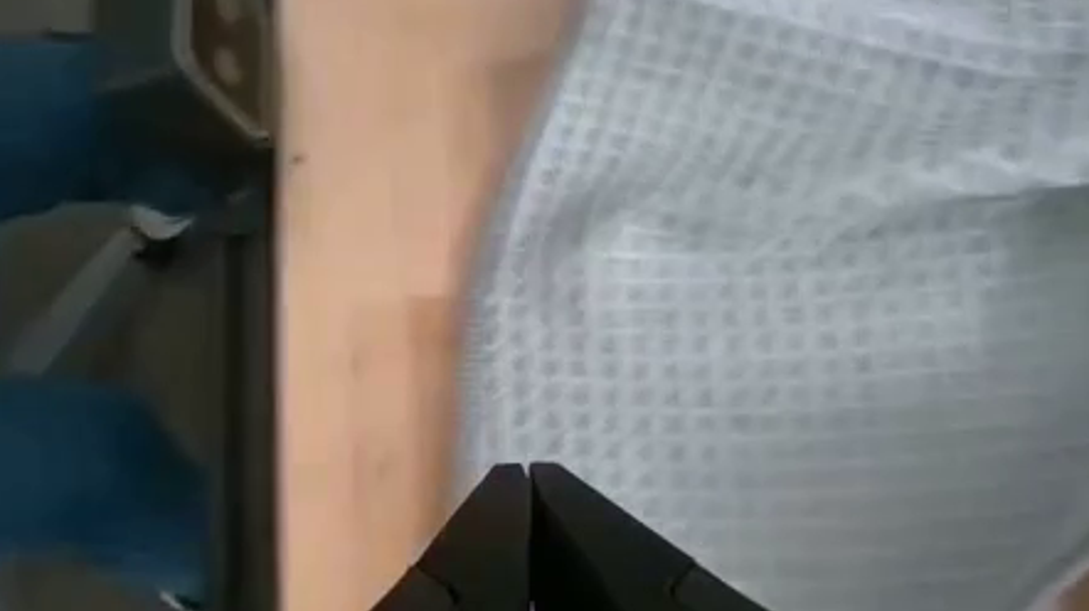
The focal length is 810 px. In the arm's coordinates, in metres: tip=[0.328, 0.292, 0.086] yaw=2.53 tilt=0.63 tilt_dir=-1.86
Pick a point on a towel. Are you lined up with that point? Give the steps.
Towel: pixel (866, 282)
Where the gripper would land if lowered straight down: (582, 520)
Offset right in the image ≈ 0.069 m
Offset up in the image ≈ 0.056 m
Image right, in the arm's axes = (cos(yaw), sin(yaw)) = (cos(2.53), sin(2.53)) = (-0.819, 0.574)
Image up, in the arm's axes = (-sin(yaw), cos(yaw)) = (-0.574, -0.819)
Move = offset right × image right + offset up × image up = 0.069 × (-0.819, 0.574) + 0.056 × (-0.574, -0.819) = (-0.089, -0.006) m
New position = tip + move = (0.328, 0.292) + (-0.089, -0.006) = (0.239, 0.286) m
Distance to move = √((-0.089)² + (-0.006)²) = 0.089 m
Lined up (within 0.02 m)? 0.089 ≥ 0.02, so no
